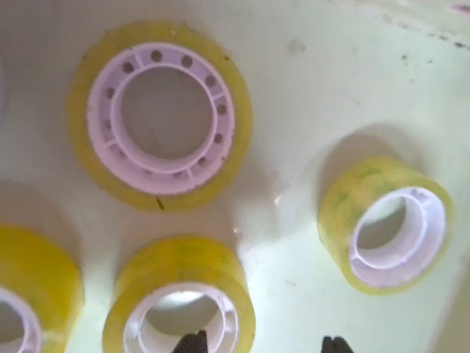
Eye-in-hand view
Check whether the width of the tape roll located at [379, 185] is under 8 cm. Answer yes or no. Yes.
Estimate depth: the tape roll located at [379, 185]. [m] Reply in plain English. From where the picture was taken, the tape roll located at [379, 185] is about 0.109 m away.
